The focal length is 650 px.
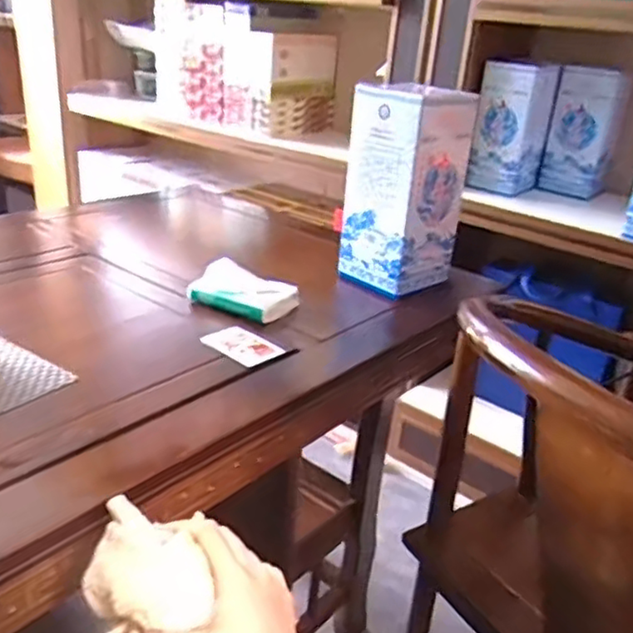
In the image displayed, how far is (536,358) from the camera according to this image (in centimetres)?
52.7

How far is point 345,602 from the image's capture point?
1.168 meters

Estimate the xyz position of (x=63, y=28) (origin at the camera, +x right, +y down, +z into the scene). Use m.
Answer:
(-0.904, -1.028, 2.363)

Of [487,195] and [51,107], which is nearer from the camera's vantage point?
[487,195]

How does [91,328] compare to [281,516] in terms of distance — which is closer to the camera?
[281,516]

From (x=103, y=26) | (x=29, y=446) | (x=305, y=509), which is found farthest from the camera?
(x=103, y=26)

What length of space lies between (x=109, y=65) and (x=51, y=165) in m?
0.449

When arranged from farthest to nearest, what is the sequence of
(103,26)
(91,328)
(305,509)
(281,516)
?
(91,328), (103,26), (305,509), (281,516)

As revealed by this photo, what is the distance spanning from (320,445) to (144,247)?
1165mm

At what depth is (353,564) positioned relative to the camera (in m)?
1.152

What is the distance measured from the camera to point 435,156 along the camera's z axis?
88.5cm

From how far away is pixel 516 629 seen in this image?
739mm

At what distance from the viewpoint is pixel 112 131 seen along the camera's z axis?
2.542 metres

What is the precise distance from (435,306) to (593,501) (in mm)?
565

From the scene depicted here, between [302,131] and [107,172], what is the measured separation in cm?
92.9

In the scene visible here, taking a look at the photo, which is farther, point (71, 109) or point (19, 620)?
point (71, 109)

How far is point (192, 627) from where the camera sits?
0.418 meters

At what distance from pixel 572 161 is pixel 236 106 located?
0.989m

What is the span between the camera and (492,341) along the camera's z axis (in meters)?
0.575

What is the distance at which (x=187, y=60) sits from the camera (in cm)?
207.8

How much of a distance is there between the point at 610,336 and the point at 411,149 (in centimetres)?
39.1

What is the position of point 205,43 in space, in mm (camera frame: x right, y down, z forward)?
(-336, -828, 2000)

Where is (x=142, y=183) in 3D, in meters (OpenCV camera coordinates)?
(-0.633, -0.485, 2.391)
